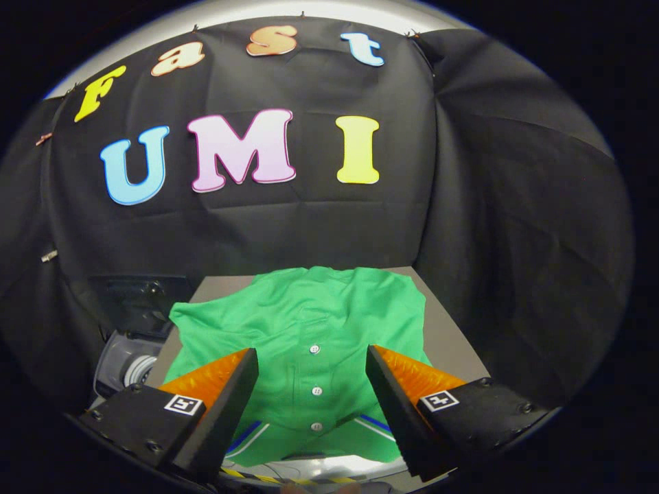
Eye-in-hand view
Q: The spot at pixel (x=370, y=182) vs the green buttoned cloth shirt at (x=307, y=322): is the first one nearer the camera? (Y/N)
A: N.
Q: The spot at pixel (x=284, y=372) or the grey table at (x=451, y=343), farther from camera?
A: grey table at (x=451, y=343)
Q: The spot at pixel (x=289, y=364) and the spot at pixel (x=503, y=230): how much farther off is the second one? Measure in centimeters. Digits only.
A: 36.4
